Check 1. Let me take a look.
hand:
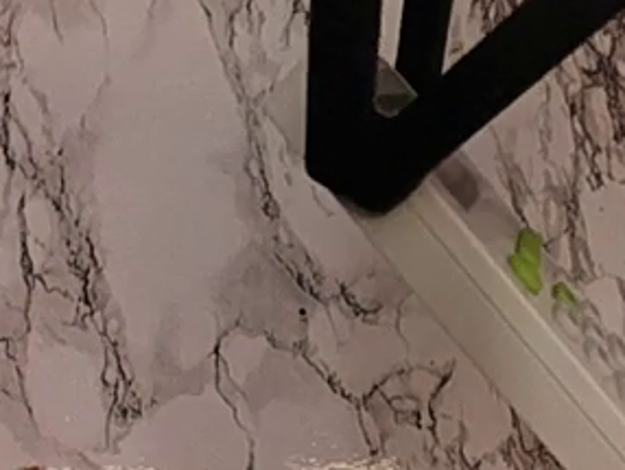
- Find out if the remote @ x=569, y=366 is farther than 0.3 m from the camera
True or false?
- false
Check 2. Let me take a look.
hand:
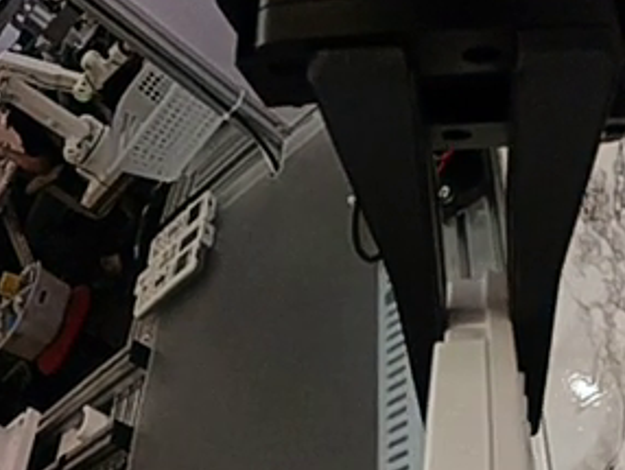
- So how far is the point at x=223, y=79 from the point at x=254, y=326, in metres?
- 0.309 m
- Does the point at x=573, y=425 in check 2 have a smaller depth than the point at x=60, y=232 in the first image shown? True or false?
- false
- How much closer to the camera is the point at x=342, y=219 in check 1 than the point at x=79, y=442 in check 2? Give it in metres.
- 0.558 m
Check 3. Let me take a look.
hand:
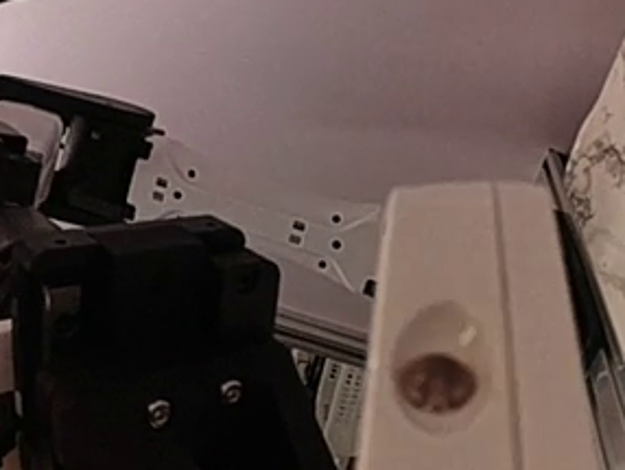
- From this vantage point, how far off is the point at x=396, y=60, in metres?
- 0.711 m
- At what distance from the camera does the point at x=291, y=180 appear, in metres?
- 0.789 m
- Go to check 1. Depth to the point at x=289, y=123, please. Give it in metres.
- 0.310 m
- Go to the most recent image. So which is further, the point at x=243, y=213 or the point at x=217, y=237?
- the point at x=243, y=213
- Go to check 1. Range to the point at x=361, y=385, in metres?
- 0.288 m
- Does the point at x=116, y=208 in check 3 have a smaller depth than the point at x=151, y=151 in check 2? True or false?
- true
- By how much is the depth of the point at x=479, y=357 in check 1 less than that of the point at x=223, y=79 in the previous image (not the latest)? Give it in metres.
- 0.736 m
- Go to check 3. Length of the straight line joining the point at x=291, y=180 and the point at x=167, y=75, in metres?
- 0.170 m
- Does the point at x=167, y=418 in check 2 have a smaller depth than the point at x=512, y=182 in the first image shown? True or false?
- false
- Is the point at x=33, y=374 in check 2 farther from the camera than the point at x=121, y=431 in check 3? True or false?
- true
